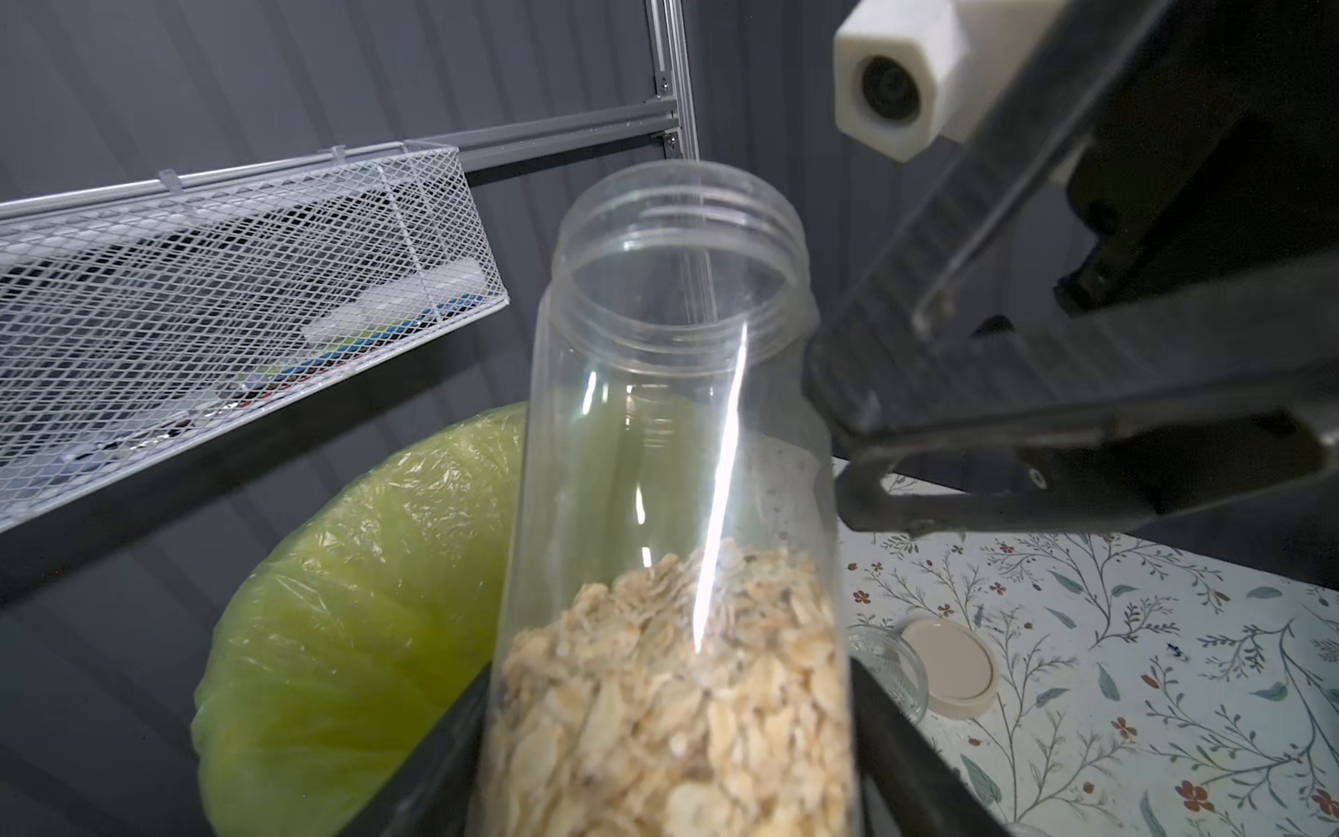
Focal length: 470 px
Operator: Jaw opening for the beige lid near x=955, y=655 (inches)?
Robot: 2.4 in
Operator: How much distance separates the camera from the beige lid near x=955, y=655 (inches)?
Robot: 16.8 in
